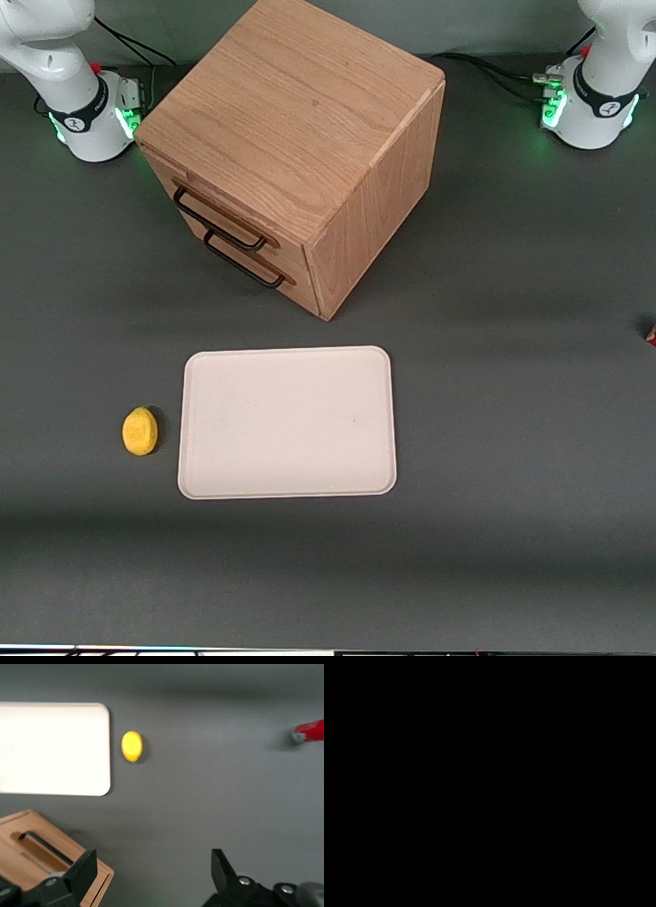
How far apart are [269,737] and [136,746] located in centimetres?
37.7

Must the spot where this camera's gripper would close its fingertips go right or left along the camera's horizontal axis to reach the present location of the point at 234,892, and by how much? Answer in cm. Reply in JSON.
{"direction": "right", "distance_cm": 4.1}

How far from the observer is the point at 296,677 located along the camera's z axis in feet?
1.723

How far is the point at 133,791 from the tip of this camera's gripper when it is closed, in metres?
0.448

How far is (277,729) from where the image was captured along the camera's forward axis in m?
0.548

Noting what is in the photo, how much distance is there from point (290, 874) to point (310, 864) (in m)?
0.066

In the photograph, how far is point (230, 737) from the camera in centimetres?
55.7

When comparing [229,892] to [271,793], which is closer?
[229,892]

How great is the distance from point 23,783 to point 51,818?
138 mm

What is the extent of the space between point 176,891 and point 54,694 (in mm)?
715

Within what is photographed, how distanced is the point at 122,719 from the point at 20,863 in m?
0.442

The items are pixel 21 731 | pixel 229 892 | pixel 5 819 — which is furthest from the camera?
pixel 21 731

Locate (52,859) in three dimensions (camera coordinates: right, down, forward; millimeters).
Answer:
(-294, 195, 508)

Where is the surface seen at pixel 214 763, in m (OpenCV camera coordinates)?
(0.146, -0.063, 0.571)

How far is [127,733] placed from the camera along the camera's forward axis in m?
0.537

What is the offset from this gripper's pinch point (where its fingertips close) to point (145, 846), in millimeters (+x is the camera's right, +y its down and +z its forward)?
(-49, 139, 466)

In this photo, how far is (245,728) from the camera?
55.1 centimetres

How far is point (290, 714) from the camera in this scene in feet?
1.772

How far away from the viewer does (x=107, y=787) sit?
59.2 centimetres

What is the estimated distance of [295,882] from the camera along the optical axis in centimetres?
61.9

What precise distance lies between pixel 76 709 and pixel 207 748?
0.398m

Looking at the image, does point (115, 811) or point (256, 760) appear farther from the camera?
point (115, 811)

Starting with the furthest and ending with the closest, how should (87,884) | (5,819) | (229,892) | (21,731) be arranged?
(21,731), (5,819), (87,884), (229,892)

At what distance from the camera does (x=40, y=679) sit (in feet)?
1.818

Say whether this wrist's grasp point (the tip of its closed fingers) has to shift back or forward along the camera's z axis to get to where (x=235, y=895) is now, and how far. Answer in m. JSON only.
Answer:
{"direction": "back", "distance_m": 0.071}

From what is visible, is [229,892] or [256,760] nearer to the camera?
[229,892]

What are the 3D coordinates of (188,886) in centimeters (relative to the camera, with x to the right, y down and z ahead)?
(7.9, 33.1, 63.7)
